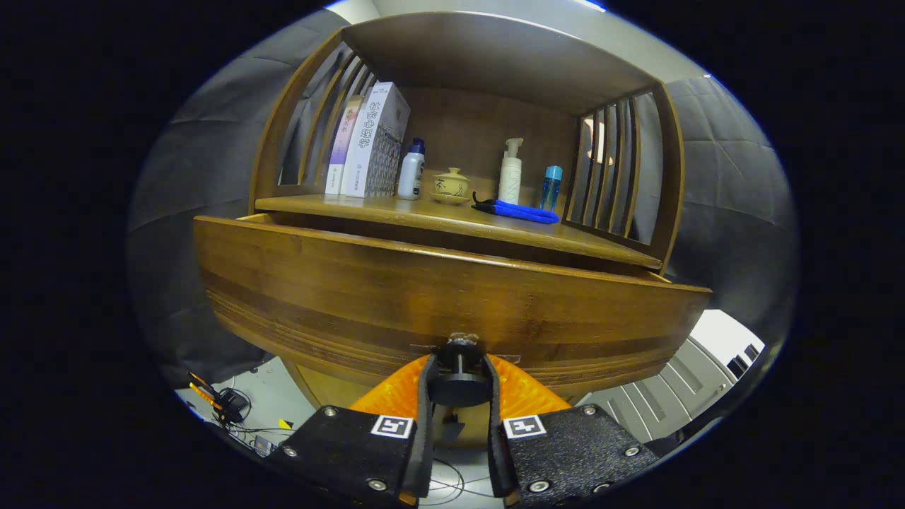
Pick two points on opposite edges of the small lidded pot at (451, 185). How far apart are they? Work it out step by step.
Actual span ≈ 6.9 cm
Edge pixels: (431, 186), (468, 186)
Span in the image = 468 − 431 = 37 px
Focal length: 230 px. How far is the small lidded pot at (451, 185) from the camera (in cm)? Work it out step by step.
Distance = focal length × actual span ÷ span in the image = 230 × 6.9 ÷ 37 = 42.9 cm
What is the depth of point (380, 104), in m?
0.266
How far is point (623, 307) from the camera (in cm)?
13.9
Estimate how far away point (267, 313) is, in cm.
14.0
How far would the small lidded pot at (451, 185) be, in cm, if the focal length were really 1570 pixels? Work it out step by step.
Distance = focal length × actual span ÷ span in the image = 1570 × 6.9 ÷ 37 = 292.8 cm
